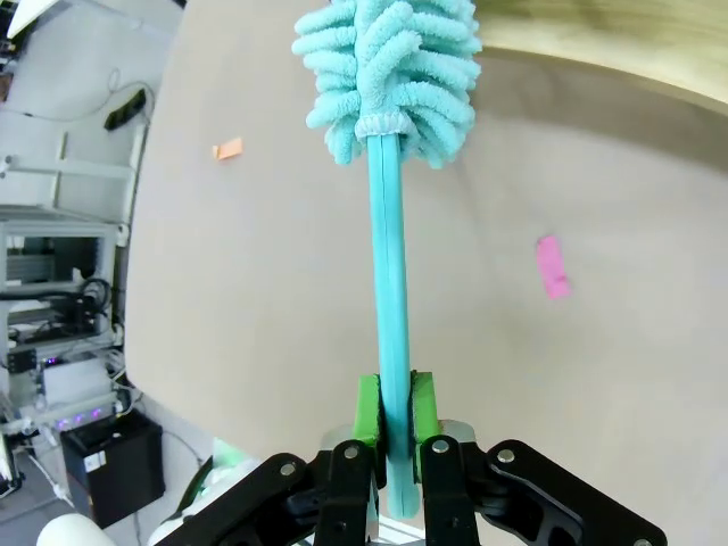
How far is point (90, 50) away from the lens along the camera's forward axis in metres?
2.01

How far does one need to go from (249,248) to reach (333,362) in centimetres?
15.0

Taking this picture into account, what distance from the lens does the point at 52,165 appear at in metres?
1.35

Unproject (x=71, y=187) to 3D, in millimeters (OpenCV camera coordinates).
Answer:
(-1833, -575, 2030)

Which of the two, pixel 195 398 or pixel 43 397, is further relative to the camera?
pixel 43 397

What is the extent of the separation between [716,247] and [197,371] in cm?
56.6

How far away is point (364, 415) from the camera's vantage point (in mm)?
123

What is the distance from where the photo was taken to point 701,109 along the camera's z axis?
250mm

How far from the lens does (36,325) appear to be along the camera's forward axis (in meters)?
1.55

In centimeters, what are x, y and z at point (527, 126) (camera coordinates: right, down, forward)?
(13.2, -12.9, 31.5)

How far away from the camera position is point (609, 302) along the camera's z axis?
0.30 m

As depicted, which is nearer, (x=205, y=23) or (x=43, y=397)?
(x=205, y=23)

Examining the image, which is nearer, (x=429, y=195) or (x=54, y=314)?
(x=429, y=195)

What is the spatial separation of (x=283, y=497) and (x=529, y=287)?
28.1cm

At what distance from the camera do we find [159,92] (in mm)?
476

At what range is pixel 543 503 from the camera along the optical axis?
0.272 feet

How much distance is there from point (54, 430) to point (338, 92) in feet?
7.40
